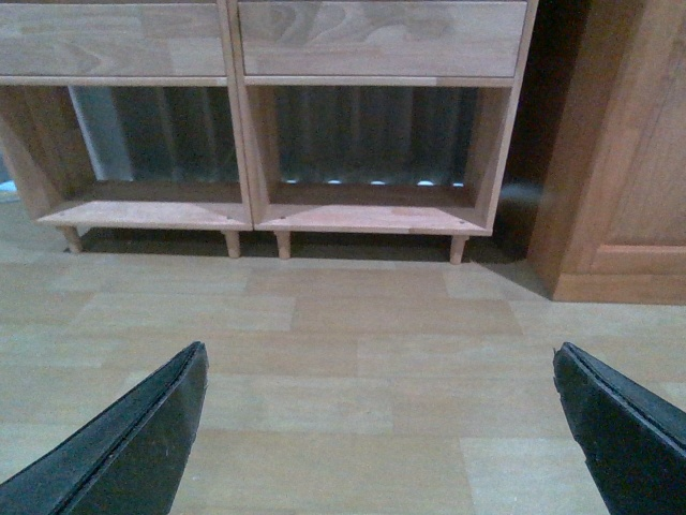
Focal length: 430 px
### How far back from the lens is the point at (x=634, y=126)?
803 mm

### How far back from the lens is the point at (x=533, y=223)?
1077 mm

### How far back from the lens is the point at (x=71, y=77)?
918 mm

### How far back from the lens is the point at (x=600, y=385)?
83 mm

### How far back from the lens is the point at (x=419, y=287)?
1033 mm

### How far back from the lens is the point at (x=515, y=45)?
857 mm

